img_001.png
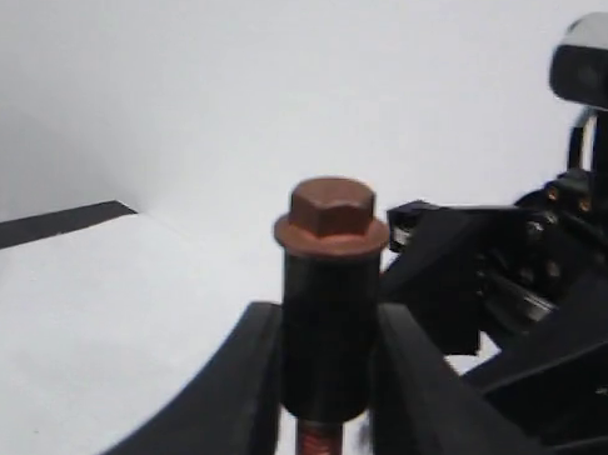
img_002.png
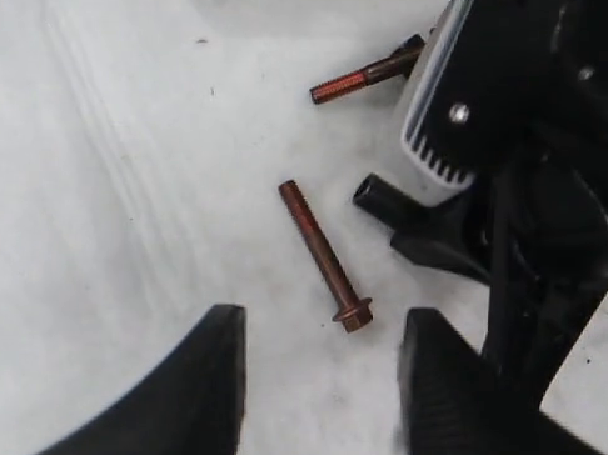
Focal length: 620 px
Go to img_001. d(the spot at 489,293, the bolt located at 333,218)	0.139 m.
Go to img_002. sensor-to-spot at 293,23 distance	0.298 m.
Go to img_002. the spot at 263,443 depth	0.278 m.
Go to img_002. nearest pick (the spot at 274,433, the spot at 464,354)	The spot at 464,354.
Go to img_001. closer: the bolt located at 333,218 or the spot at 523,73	The bolt located at 333,218.
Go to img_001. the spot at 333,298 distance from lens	0.108 m.
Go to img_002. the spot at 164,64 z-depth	0.281 m.
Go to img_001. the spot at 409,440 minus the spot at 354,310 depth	-0.028 m.
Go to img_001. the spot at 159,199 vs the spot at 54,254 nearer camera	The spot at 54,254.
